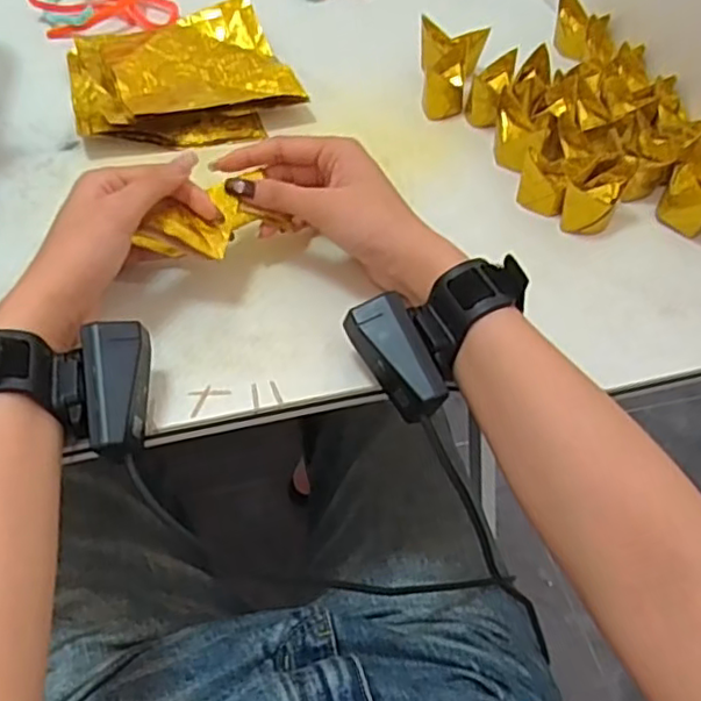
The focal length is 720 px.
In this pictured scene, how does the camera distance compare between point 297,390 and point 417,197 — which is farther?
point 417,197

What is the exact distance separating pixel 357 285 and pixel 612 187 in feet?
0.658

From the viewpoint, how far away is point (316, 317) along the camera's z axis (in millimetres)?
454

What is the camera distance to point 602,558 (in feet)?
1.033

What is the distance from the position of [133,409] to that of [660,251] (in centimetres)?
37.1

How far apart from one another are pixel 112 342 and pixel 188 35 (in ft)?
1.220

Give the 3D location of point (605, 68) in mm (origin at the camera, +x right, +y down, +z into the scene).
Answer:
(208, -231, 596)

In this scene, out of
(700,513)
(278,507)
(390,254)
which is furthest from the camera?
(278,507)

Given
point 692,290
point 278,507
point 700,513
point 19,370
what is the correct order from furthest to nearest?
point 278,507, point 692,290, point 19,370, point 700,513

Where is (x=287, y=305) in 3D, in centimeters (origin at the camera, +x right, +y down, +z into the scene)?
(-4.0, -2.9, 45.9)

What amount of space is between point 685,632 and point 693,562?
1.10 inches

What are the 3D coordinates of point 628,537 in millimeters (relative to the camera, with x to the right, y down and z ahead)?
(119, 80, 310)

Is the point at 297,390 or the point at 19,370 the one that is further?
the point at 297,390

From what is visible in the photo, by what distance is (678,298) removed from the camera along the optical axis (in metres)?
0.485

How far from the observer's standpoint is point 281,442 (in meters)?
1.148

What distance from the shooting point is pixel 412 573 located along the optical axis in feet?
1.787

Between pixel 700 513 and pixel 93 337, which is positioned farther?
pixel 93 337

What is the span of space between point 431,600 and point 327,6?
1.827 feet

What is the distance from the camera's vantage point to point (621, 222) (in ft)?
1.734

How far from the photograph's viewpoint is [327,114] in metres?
0.593

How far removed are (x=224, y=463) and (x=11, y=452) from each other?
826 mm

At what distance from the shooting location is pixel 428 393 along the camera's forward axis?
1.261ft

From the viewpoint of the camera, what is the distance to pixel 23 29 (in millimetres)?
626
